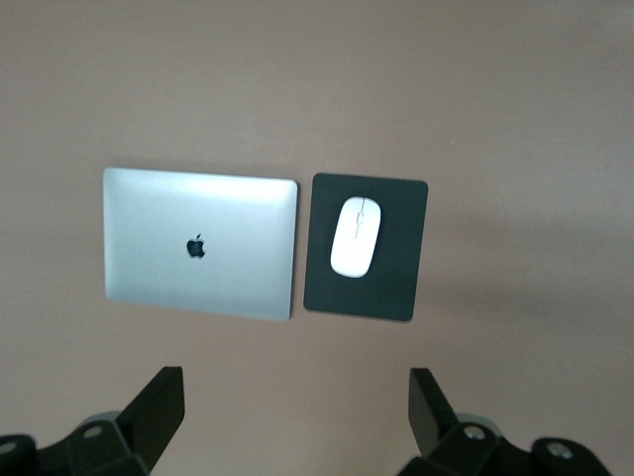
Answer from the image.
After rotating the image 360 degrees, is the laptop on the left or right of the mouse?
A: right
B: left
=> B
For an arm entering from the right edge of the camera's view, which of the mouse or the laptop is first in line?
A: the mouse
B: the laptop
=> A
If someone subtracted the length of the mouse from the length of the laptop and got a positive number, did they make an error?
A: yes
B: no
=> B
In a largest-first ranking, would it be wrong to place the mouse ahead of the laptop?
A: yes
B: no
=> A
